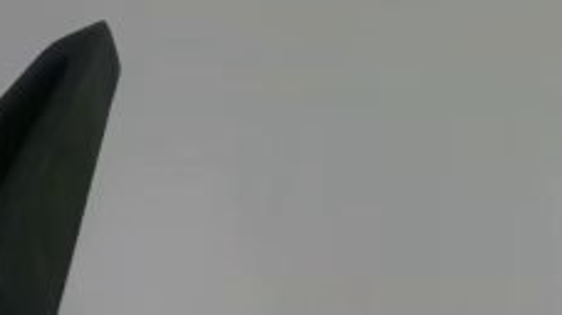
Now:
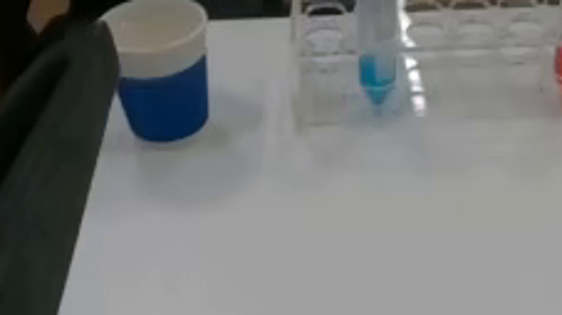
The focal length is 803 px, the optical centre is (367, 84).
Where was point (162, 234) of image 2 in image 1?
out of view
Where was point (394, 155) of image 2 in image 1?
out of view
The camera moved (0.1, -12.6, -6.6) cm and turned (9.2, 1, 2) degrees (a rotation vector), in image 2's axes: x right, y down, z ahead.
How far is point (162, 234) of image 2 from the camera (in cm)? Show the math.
Same point in image 1: out of view, so can't triangulate
Estimated depth ≈ 51.5 cm
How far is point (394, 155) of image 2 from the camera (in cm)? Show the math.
Same point in image 1: out of view, so can't triangulate
Estimated depth ≈ 57.4 cm
